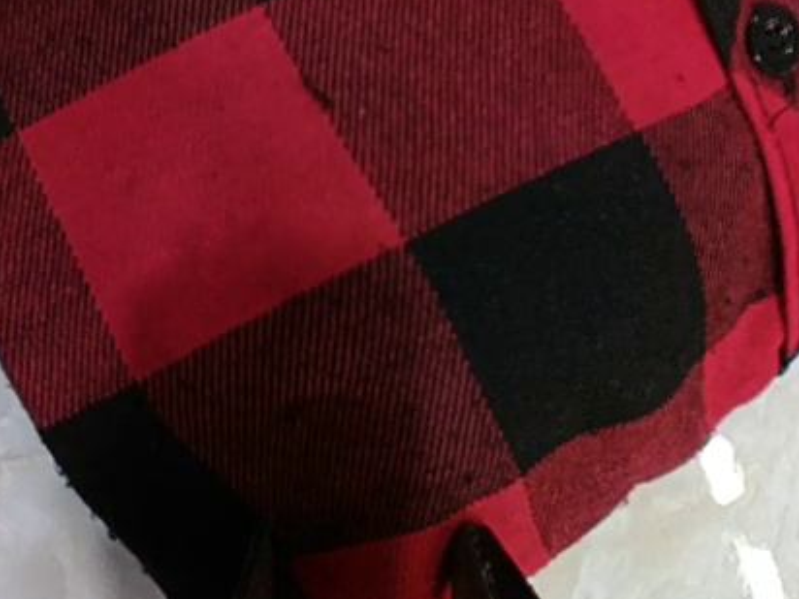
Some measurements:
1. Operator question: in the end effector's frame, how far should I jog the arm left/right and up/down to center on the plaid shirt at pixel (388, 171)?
right 0.3 centimetres, up 5.6 centimetres
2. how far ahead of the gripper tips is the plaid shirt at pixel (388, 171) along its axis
1.7 centimetres
